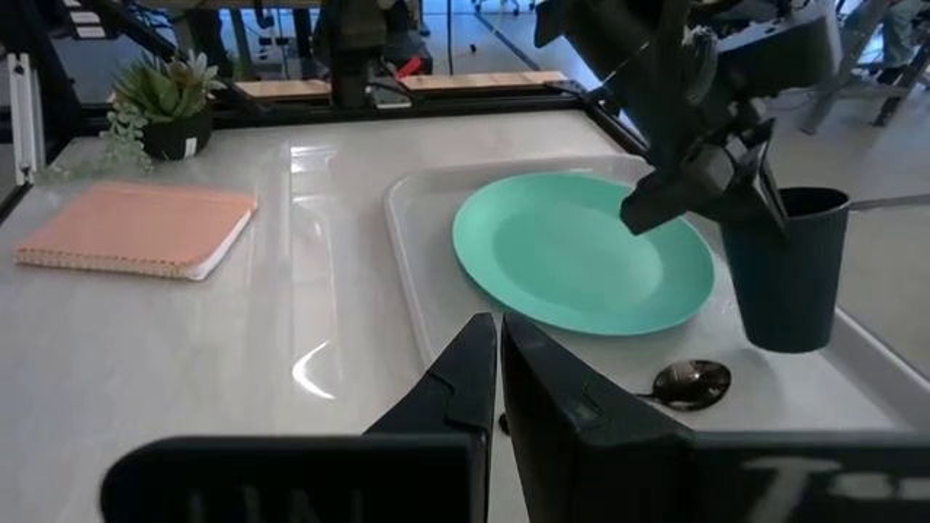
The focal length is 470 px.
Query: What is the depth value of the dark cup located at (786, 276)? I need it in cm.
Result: Depth: 31.4cm.
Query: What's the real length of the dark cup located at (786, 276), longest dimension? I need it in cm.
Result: Maybe 11.8cm.
